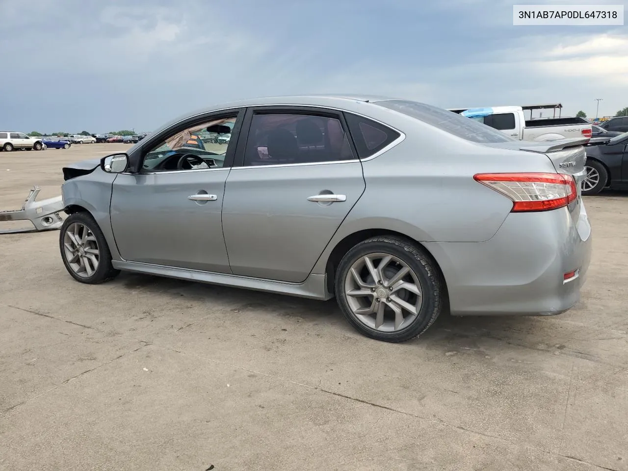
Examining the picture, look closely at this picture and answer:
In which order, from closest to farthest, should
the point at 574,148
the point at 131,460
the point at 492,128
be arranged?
1. the point at 131,460
2. the point at 574,148
3. the point at 492,128

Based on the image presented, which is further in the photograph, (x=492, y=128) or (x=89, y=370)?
(x=492, y=128)

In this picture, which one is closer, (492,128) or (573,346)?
(573,346)

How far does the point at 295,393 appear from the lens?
2.99 metres

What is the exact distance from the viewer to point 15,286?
17.2 ft

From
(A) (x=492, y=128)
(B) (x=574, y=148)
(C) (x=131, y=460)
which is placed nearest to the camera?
(C) (x=131, y=460)

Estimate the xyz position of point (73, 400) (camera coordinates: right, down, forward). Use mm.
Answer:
(-1306, 896, 2967)

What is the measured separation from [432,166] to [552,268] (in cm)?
90

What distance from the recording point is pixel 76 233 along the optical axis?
17.1 feet

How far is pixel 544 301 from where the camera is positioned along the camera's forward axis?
3158mm

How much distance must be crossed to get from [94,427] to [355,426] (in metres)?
1.29

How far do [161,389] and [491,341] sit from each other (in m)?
2.11

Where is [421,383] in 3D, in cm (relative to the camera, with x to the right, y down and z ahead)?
(60, 83, 307)

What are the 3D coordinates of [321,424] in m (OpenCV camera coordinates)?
(0.04, 0.92, 2.68)

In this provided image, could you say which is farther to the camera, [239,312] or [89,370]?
[239,312]

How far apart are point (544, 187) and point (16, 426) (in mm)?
3056

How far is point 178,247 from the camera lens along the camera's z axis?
4.44 metres

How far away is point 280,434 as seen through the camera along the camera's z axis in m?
2.60

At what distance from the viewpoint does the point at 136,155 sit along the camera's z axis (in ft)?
15.4

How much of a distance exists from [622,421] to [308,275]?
80.6 inches

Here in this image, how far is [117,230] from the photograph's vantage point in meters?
4.82

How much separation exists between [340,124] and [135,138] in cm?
7934

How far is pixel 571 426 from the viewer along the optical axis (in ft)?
8.50
